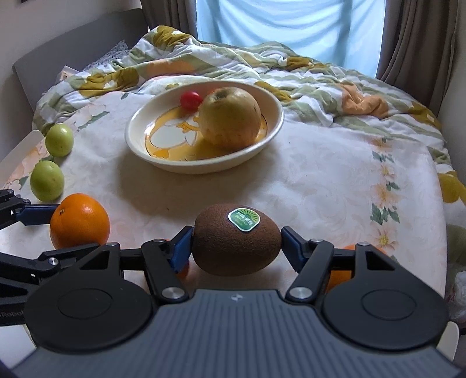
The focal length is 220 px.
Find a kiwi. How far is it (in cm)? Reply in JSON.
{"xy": [224, 249], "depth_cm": 11.2}
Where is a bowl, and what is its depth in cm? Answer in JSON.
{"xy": [160, 126], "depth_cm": 28.5}
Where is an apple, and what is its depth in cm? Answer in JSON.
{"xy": [58, 139], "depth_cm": 24.2}
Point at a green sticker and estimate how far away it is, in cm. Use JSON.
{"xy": [243, 218], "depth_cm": 12.1}
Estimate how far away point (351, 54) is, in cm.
106.5
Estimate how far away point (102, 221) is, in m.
0.140
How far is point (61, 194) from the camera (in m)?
0.214
